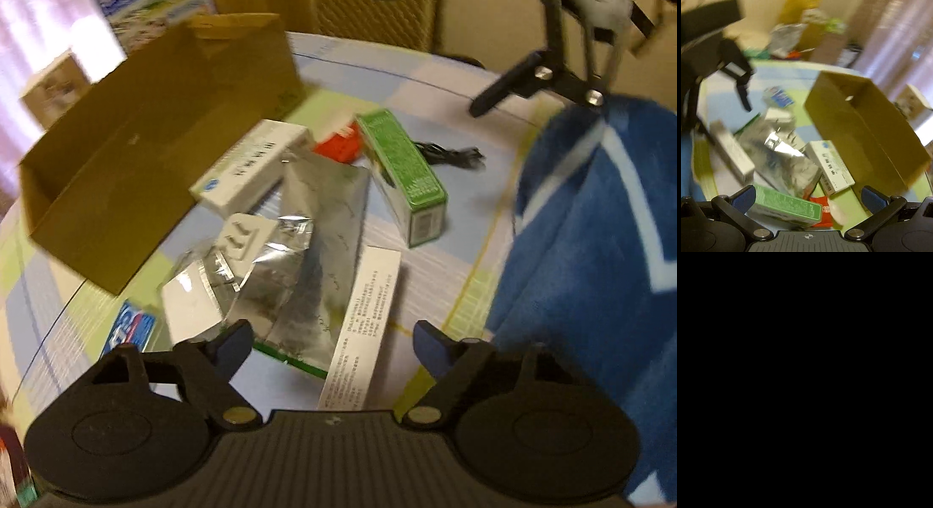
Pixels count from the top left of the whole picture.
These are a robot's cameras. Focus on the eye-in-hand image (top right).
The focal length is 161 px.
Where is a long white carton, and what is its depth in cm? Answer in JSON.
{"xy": [731, 152], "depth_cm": 24.6}
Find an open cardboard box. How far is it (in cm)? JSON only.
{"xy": [865, 128], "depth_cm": 30.1}
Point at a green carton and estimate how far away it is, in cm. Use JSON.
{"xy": [787, 205], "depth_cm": 20.5}
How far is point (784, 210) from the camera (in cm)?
20.1
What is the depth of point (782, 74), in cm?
50.9
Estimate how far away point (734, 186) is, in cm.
25.3
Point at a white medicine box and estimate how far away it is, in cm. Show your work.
Position in the image: (833, 167)
Edge pixels: (816, 140), (841, 191)
Size in pixels = sqrt((841 - 816)**2 + (191 - 140)**2) = 57 px
True size ~ 11.6 cm
Depth = focal length * true size / size in pixels = 161 * 11.6 / 57 = 32.8 cm
